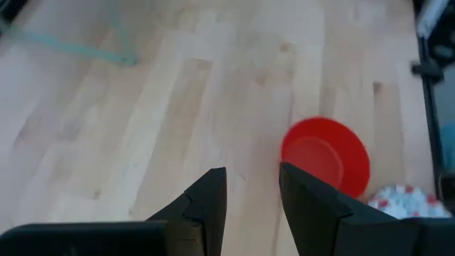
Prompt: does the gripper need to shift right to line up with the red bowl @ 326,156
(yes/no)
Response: Yes.

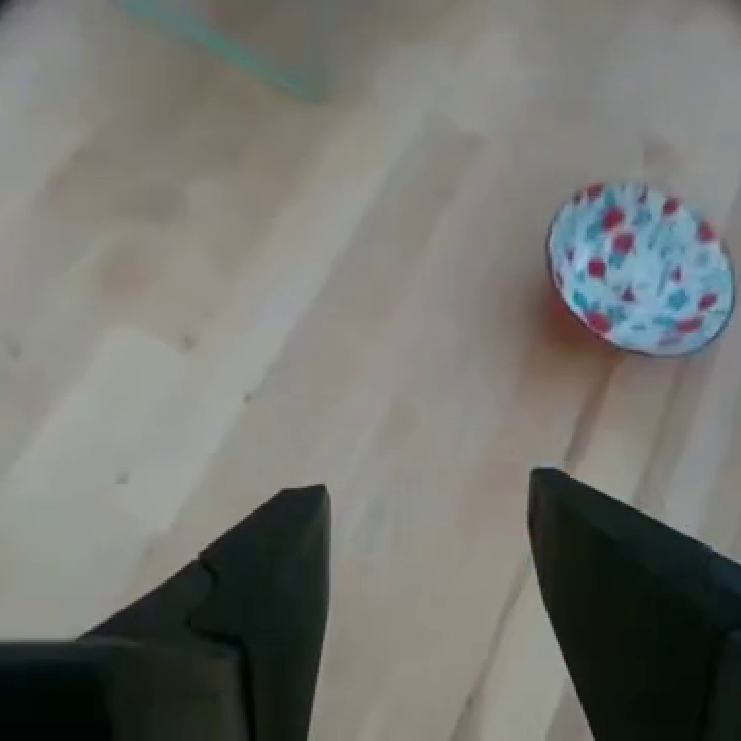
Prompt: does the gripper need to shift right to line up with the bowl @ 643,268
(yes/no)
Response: Yes.

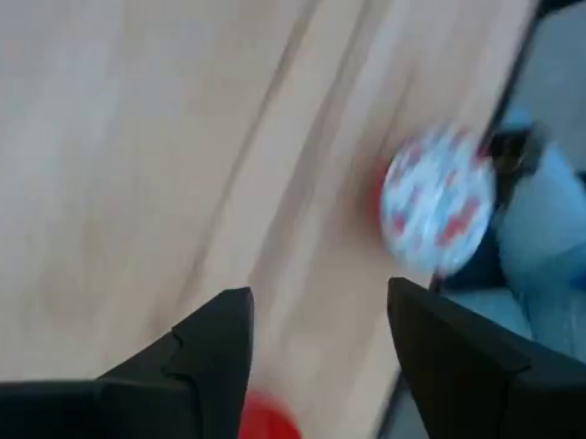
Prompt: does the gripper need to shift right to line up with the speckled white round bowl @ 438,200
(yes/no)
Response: Yes.

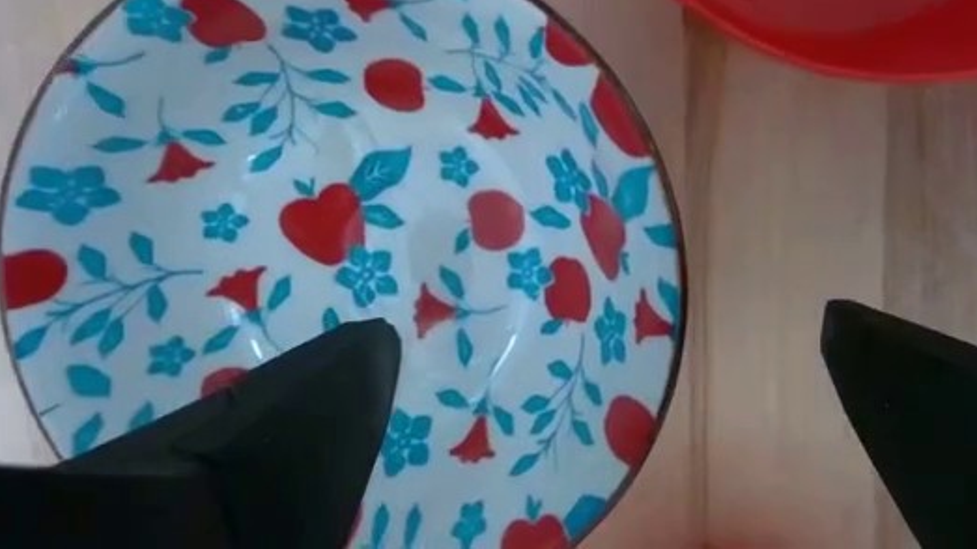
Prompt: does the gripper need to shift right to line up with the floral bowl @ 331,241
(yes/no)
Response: No.

